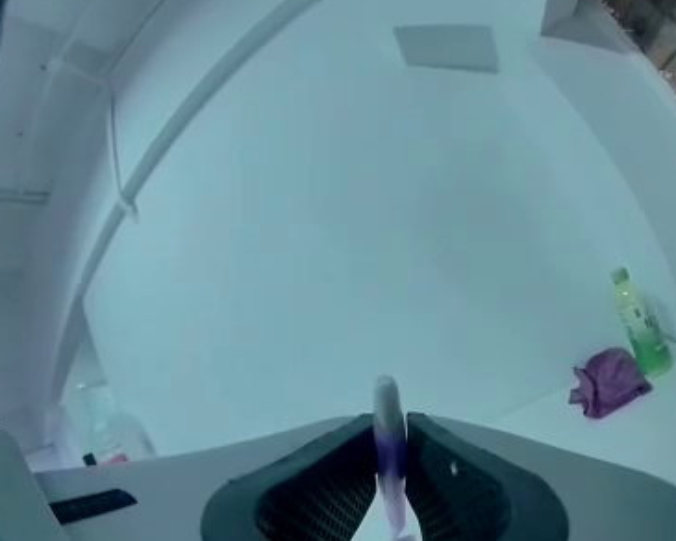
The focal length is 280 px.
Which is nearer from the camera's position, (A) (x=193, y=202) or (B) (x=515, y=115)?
(B) (x=515, y=115)

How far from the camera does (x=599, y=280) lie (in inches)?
15.88

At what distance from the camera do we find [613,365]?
341mm

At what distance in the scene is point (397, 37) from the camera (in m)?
0.487

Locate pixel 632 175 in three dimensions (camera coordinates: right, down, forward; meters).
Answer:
(0.444, -0.157, 0.276)

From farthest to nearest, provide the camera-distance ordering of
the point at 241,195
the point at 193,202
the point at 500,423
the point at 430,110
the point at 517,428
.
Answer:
1. the point at 193,202
2. the point at 241,195
3. the point at 430,110
4. the point at 500,423
5. the point at 517,428

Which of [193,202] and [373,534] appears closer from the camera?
[373,534]

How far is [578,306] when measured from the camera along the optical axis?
42.5 centimetres

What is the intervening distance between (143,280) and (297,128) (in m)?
0.888

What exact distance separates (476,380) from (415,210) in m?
0.398

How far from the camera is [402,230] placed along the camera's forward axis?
59.9 cm

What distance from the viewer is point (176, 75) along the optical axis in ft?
3.014

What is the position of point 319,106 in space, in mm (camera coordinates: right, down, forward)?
(-60, -436, 695)

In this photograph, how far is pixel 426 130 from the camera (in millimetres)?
568

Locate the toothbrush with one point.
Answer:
(388, 415)

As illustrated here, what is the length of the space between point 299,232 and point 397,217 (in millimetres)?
259

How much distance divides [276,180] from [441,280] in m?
0.509

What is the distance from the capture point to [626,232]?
1.062ft
